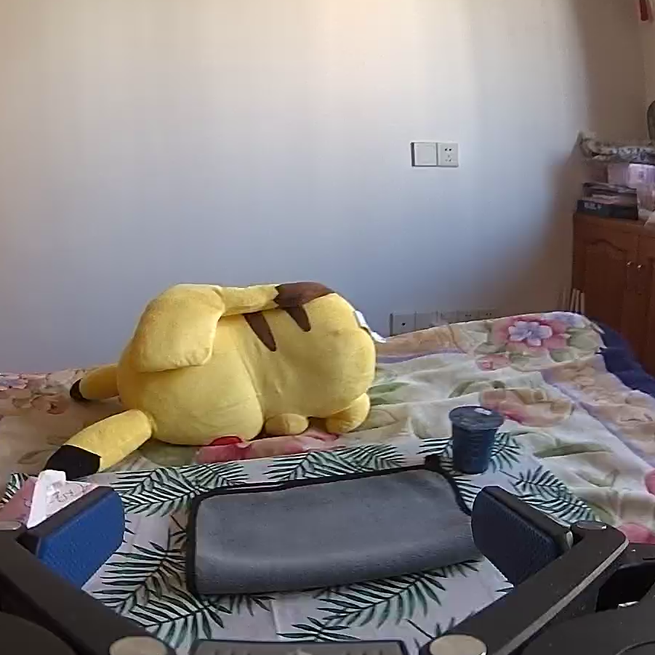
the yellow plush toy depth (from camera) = 75.0cm
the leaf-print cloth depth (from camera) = 42.1cm
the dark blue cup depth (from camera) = 60.4cm
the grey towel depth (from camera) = 51.5cm
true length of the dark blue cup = 8.3cm
